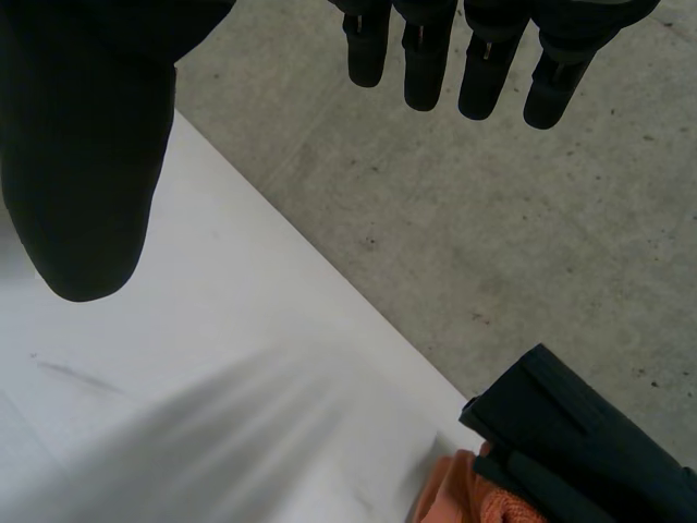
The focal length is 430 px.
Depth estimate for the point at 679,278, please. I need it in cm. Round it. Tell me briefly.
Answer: It's roughly 57cm from the lens.
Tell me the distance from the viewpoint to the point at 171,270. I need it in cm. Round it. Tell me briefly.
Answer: Roughly 38cm.
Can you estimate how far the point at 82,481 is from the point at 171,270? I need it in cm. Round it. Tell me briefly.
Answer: Close to 20cm.
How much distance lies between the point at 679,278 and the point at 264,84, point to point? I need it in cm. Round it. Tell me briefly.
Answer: Roughly 70cm in a straight line.
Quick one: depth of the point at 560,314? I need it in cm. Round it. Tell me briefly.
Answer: 62cm from the camera.
